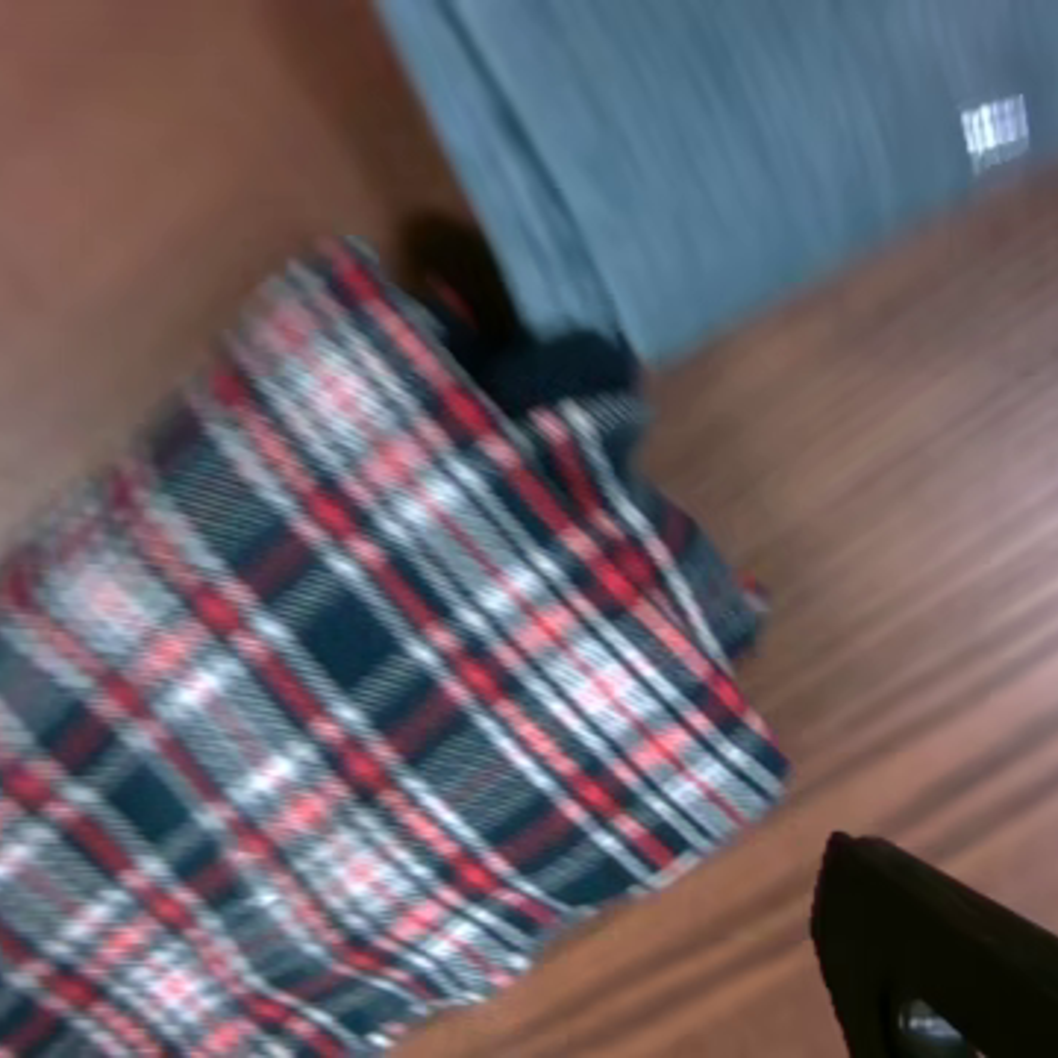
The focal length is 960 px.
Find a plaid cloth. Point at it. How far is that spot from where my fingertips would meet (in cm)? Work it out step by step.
Where the fingertips would meet: at (415, 875), depth ~ 9.5 cm
Plaid cloth: at (318, 721), depth ~ 22.0 cm
Forward = object depth - fingertip depth = 22.0 - 9.5 = 12.5 cm
Right of the fingertips ~ -2.3 cm
Down from the fingertips ~ 1.0 cm
Straight-line distance = sqrt(forward**2 + right**2 + down**2) = sqrt(12.5**2 + (-2.3)**2 + 1.0**2) = 12.7 cm
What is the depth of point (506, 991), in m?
0.28
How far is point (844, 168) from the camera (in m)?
0.20
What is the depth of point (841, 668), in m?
0.25
